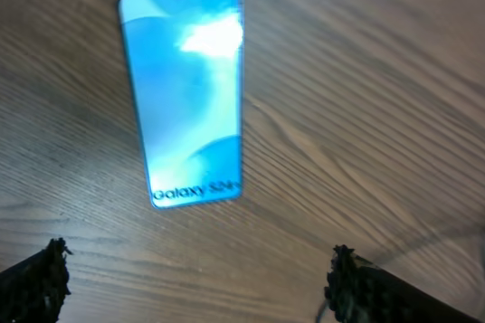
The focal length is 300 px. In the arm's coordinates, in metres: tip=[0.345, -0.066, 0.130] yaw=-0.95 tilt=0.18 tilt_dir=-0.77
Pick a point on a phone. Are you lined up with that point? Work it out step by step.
Phone: at (183, 97)
Going straight down, the gripper lands at: (169, 132)
Gap right in the image ≈ 0.011 m
Gap up in the image ≈ 0.025 m
Image right, in the arm's axes = (cos(yaw), sin(yaw)) = (cos(-0.95), sin(-0.95)) = (0.582, -0.813)
Image up, in the arm's axes = (-sin(yaw), cos(yaw)) = (0.813, 0.582)
Move = gap right × image right + gap up × image up = 0.011 × (0.582, -0.813) + 0.025 × (0.813, 0.582) = (0.027, 0.006) m
Goal = tip + move = (0.345, -0.066) + (0.027, 0.006) = (0.372, -0.060) m
Distance to move = √(0.027² + 0.006²) = 0.028 m
Lined up (within 0.02 m)? 0.028 ≥ 0.02, so no
